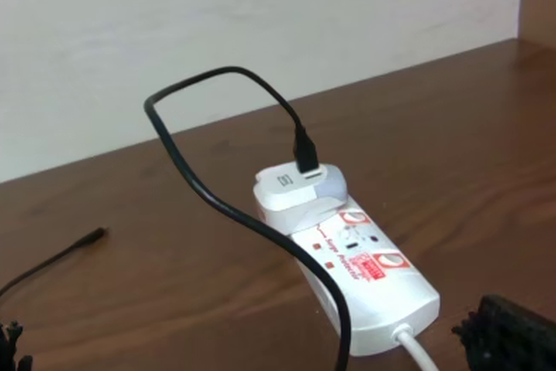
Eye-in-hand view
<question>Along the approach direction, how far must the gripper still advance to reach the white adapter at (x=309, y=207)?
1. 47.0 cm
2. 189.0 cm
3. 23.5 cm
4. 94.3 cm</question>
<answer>3</answer>
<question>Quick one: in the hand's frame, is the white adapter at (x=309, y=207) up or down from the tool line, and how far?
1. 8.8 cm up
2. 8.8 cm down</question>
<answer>2</answer>
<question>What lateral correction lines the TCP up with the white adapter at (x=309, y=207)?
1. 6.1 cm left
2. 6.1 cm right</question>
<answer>2</answer>
